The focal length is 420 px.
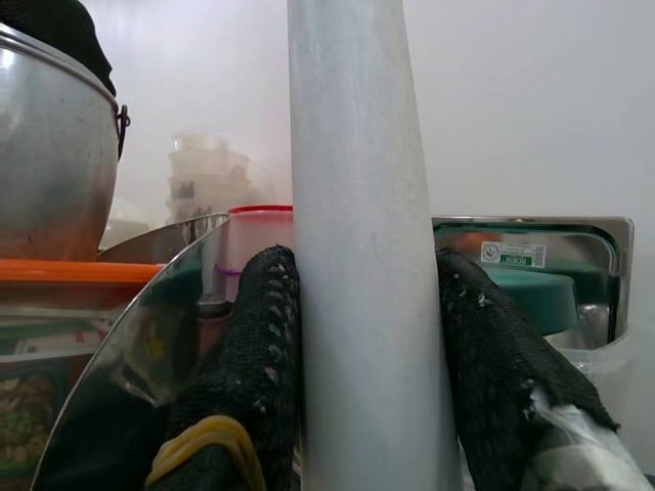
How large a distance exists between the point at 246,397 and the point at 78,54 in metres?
0.503

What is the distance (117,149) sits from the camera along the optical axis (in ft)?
1.681

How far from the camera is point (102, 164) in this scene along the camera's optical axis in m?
0.471

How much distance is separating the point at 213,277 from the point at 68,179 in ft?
0.648

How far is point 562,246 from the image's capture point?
55.4 centimetres

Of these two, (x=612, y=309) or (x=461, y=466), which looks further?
(x=612, y=309)

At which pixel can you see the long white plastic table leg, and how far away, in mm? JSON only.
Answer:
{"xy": [359, 204], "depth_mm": 83}

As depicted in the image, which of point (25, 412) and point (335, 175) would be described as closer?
point (335, 175)

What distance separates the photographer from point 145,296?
1.440 feet

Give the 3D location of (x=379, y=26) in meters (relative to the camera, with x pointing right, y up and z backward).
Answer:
(0.011, 0.048, -0.092)

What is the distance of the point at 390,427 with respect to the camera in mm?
71

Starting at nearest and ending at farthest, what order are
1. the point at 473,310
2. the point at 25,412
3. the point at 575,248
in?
the point at 473,310 → the point at 25,412 → the point at 575,248

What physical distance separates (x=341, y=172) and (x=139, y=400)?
17.28 inches

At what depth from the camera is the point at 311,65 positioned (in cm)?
9.2

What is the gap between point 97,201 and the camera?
0.492m

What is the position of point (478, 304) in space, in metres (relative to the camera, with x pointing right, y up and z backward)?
(0.026, -0.011, -0.071)

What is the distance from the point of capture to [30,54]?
38.0 cm

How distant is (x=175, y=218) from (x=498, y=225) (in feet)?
2.220
